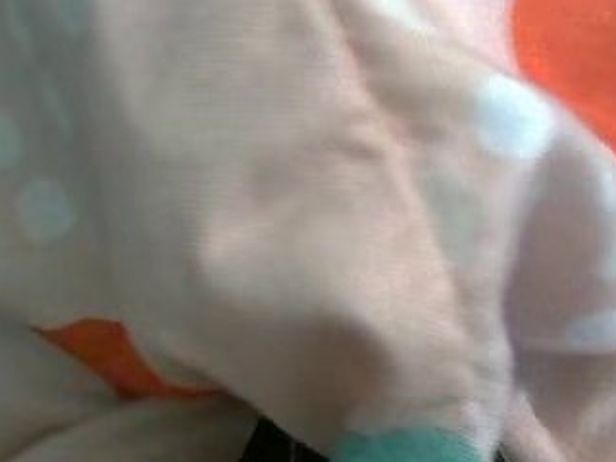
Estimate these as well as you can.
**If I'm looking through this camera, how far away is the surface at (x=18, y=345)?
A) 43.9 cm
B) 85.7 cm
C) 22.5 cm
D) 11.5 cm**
D)

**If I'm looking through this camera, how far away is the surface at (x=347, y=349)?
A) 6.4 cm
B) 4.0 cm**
A)

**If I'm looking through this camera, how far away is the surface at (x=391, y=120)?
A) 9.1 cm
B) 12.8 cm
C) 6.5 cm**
C)

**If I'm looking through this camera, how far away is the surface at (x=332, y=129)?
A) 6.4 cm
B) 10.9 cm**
A)

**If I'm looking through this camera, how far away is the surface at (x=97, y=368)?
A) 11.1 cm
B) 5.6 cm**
A)

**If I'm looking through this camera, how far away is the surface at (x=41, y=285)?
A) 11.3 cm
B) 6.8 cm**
A)

